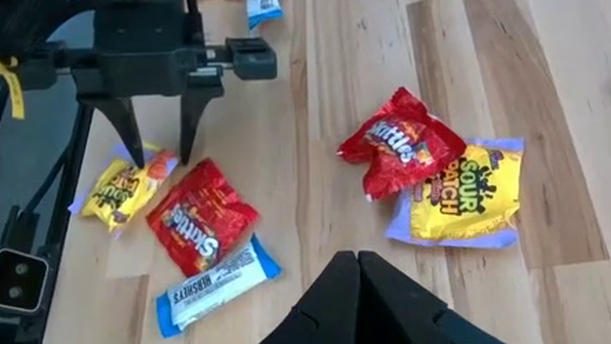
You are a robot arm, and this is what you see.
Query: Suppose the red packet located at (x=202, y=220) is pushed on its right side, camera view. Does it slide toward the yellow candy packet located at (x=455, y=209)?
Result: no
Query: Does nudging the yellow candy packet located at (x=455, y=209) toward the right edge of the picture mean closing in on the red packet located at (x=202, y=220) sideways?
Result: no
